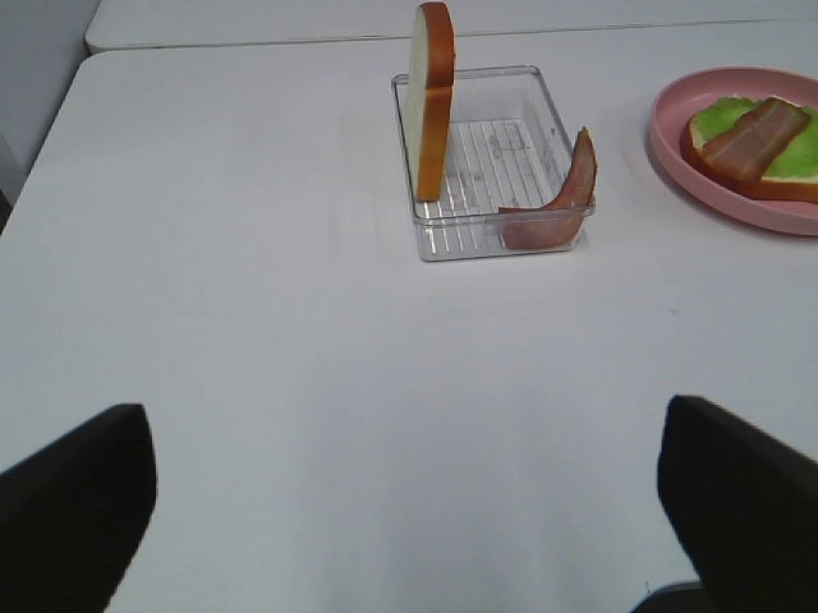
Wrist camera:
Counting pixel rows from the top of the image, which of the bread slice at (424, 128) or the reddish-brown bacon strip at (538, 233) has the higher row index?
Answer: the reddish-brown bacon strip
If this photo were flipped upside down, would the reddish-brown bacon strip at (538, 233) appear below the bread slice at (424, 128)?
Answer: no
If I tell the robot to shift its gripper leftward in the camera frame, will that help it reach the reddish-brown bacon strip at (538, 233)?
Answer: no
